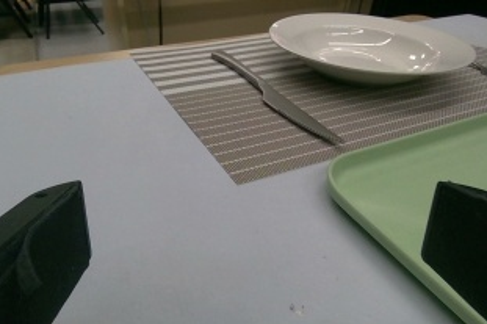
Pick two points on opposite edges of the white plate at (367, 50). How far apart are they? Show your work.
Physical size ≈ 19.2 cm
Opposite edges: (272, 38), (469, 62)
Size in the image = √((469 − 272)² + (62 − 38)²) = 198 px
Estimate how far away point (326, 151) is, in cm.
26.1
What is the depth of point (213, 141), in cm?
26.7
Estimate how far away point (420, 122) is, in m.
0.30
